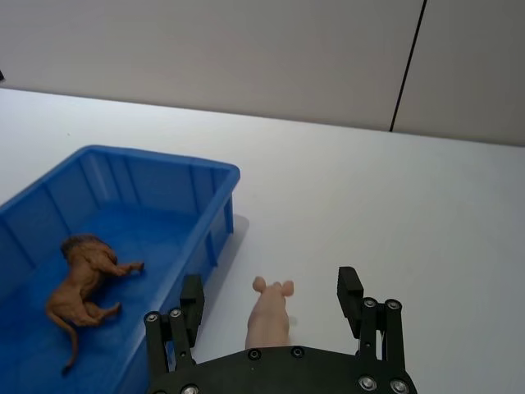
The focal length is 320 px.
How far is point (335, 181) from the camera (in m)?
0.417
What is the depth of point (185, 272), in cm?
23.5
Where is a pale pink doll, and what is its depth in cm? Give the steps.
Pixel: (270, 315)
Endpoints: (251, 312), (288, 314)
Apparent size = √((288 − 251)² + (314 − 312)²) = 37 px
Physical size ≈ 2.6 cm
Distance = focal length × physical size / apparent size = 320 × 2.6 / 37 = 22.5 cm
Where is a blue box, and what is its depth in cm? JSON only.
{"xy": [157, 158], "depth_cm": 32.9}
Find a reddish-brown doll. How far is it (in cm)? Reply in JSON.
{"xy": [83, 287], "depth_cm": 25.8}
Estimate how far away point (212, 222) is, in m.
0.261
